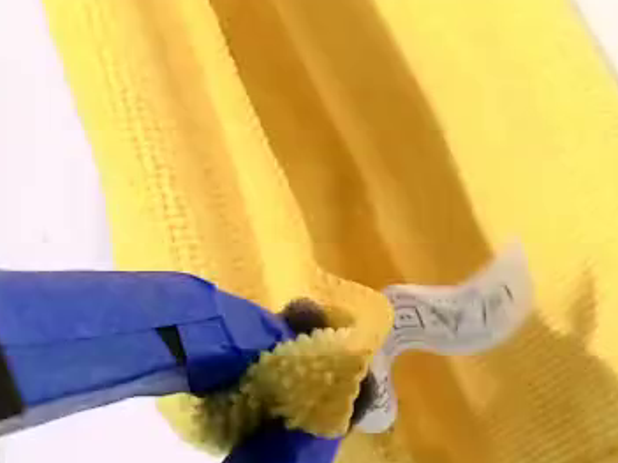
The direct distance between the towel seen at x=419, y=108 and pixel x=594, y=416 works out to 3.7 in.
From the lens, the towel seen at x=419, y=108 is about 8.3 in away.
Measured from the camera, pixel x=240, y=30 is 10.5 in away.
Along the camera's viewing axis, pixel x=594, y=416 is 6.0 in out.
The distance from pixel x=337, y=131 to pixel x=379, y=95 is 0.7 in.
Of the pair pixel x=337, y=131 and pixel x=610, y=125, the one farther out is pixel x=337, y=131.
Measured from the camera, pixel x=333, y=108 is 9.3 in away.
